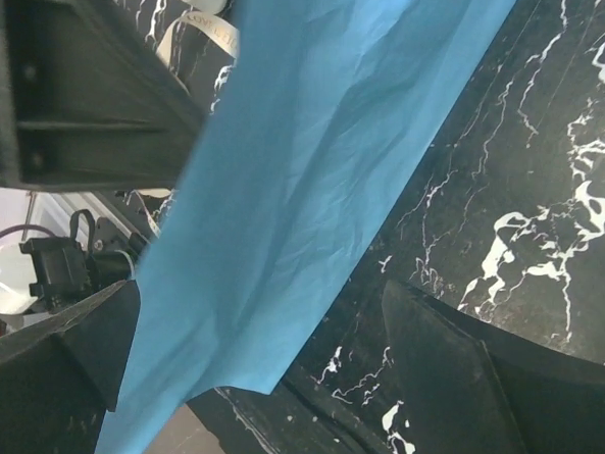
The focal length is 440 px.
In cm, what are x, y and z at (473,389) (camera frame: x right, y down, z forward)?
(3.3, 3.1, 8.8)

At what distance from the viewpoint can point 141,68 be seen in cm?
14.3

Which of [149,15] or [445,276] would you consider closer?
[445,276]

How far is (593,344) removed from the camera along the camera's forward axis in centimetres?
29.2

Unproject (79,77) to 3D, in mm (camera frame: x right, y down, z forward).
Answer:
(-73, -49, 139)

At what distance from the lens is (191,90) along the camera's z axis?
50.0 centimetres

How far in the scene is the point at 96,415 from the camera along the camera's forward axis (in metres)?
0.106

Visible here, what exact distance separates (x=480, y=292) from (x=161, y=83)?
10.54 inches

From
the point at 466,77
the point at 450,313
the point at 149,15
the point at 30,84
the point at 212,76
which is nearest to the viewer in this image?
the point at 450,313

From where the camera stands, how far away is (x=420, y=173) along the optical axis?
0.352m

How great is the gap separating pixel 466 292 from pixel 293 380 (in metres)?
0.188

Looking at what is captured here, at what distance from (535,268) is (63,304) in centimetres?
44.2

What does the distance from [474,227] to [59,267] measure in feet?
1.338

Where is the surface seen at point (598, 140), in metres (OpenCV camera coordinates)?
(0.183, -0.054, 0.290)

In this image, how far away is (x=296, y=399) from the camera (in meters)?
0.424

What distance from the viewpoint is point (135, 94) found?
0.486 ft

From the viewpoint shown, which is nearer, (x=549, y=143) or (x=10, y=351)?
(x=10, y=351)

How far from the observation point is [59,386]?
0.284ft

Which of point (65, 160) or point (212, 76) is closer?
point (65, 160)

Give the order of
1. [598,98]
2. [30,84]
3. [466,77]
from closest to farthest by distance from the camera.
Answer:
[30,84] → [598,98] → [466,77]

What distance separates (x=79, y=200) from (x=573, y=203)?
0.622 m

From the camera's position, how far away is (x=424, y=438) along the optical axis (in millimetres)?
115
